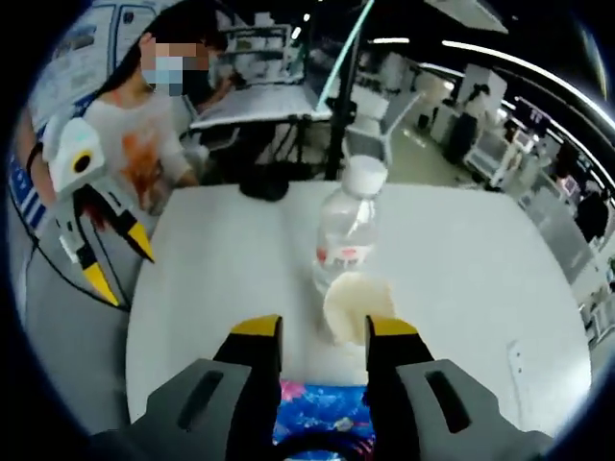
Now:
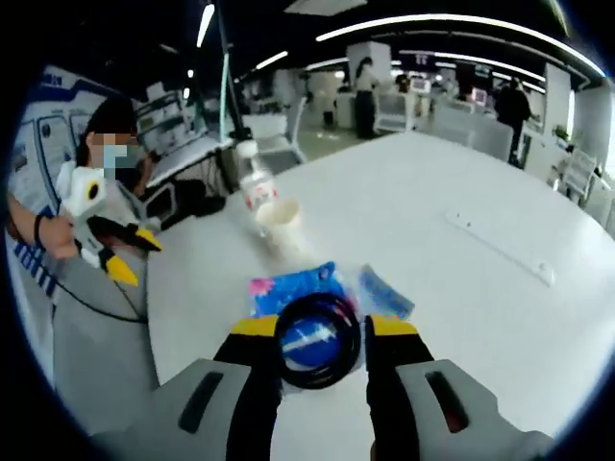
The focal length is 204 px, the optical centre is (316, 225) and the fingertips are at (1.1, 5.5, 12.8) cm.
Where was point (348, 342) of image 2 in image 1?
out of view
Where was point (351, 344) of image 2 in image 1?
out of view
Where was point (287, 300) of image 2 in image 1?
[310, 421]
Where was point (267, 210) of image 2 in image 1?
[346, 282]
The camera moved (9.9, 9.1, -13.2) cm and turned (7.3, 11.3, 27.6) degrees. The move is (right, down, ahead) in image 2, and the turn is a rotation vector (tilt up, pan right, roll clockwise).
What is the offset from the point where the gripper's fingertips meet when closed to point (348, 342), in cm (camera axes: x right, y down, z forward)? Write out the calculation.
Same point in image 1: out of view, so can't triangulate
Estimated depth ≈ 18.2 cm
Right of the camera ≈ 3.3 cm
Down from the camera ≈ 12.0 cm
Offset = (right, down, depth) − fingertips = (3.3, 12.0, 18.2) − (1.1, 5.5, 12.8) = (2.2, 6.5, 5.4) cm
If I closed now, would that point be between the fingertips? no
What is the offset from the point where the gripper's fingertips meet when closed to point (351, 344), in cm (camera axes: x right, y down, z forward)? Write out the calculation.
Same point in image 1: out of view, so can't triangulate
Estimated depth ≈ 18.0 cm
Right of the camera ≈ 3.5 cm
Down from the camera ≈ 12.1 cm
Offset = (right, down, depth) − fingertips = (3.5, 12.1, 18.0) − (1.1, 5.5, 12.8) = (2.4, 6.6, 5.2) cm
If I closed now, would that point be between the fingertips? no
